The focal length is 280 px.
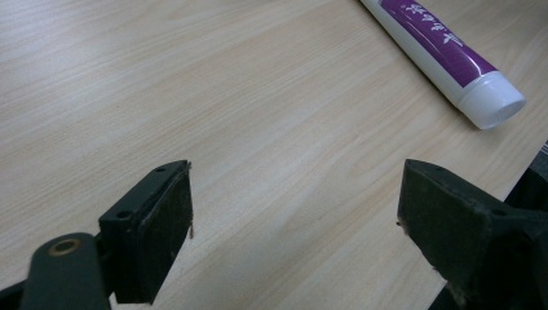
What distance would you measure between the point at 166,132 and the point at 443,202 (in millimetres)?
139

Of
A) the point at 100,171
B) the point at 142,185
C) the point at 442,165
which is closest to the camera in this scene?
the point at 142,185

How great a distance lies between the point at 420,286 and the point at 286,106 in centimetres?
12.0

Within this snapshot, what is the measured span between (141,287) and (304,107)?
139 mm

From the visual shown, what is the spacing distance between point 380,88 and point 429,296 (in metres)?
0.13

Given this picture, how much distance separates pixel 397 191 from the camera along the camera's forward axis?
0.15 meters

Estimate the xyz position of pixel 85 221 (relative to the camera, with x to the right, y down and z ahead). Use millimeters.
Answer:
(-87, 30, 128)

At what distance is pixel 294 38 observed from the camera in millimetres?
216

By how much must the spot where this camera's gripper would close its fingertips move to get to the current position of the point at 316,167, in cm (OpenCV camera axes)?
(1.4, -0.1, 4.4)

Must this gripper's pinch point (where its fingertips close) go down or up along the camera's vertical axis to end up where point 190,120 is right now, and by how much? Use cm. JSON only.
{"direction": "up", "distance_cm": 2.8}

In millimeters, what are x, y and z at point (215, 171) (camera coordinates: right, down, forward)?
(-31, 8, 149)

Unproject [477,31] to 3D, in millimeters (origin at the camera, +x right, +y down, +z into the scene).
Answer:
(183, -111, 250)

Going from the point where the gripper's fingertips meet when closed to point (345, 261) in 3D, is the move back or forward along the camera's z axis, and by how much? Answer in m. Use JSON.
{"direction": "forward", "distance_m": 0.018}

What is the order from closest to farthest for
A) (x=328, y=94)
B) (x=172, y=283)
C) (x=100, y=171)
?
(x=172, y=283) → (x=100, y=171) → (x=328, y=94)

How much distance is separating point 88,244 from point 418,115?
0.630ft

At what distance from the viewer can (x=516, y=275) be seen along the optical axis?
5.4 centimetres

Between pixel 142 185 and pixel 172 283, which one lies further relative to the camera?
pixel 172 283

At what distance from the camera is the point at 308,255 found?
13.1 cm

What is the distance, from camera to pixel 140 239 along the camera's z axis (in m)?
0.06

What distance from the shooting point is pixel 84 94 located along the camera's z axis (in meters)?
0.17

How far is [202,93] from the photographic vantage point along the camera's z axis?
0.18 meters

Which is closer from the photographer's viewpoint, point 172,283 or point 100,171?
point 172,283

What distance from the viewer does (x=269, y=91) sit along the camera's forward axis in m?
0.18

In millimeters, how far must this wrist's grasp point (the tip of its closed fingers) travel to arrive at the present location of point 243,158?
50

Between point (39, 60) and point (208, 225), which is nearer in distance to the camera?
point (208, 225)

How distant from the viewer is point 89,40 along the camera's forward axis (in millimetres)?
190

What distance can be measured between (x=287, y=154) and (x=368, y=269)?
7.1 centimetres
